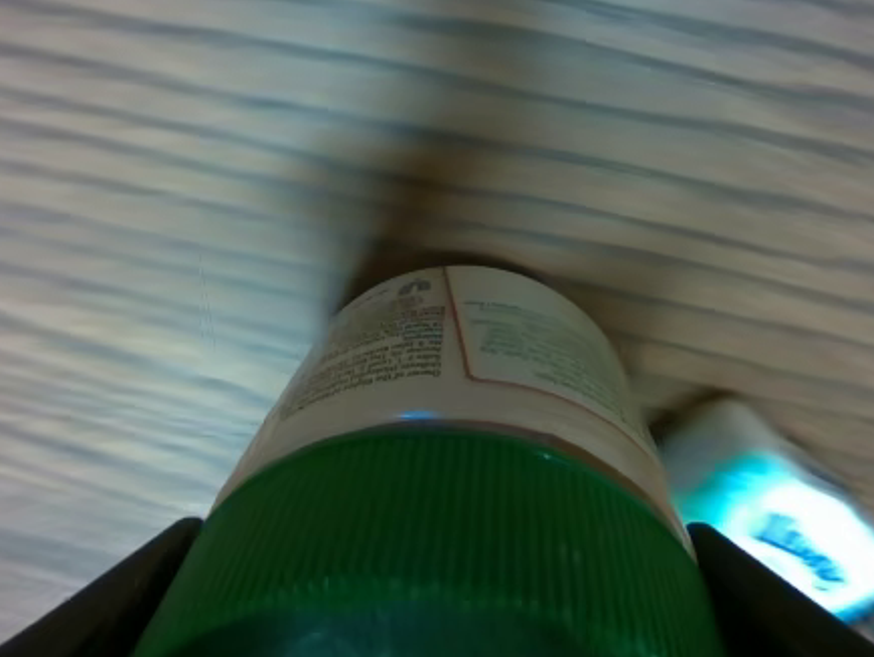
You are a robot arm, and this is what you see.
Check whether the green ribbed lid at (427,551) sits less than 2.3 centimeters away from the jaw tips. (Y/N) N
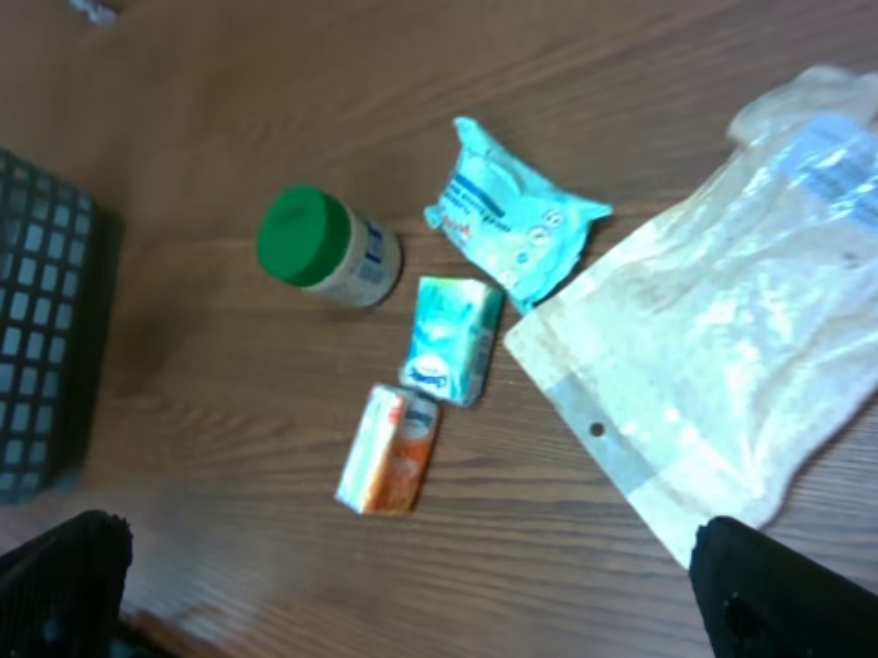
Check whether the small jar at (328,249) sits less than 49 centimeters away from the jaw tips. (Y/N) Y
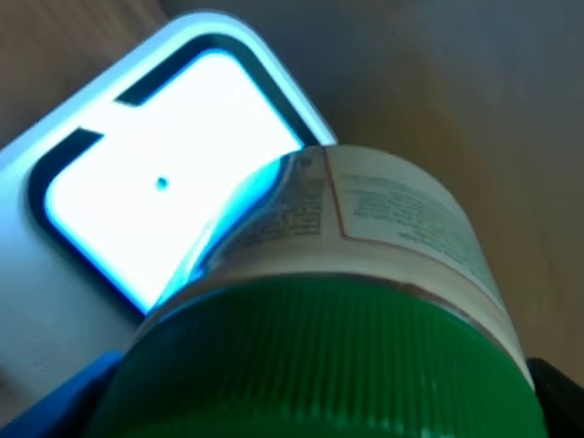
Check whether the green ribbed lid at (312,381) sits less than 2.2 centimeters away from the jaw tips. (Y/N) N
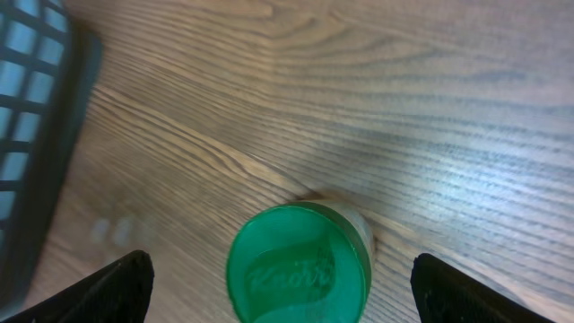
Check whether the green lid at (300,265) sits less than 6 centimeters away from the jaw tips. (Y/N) Y
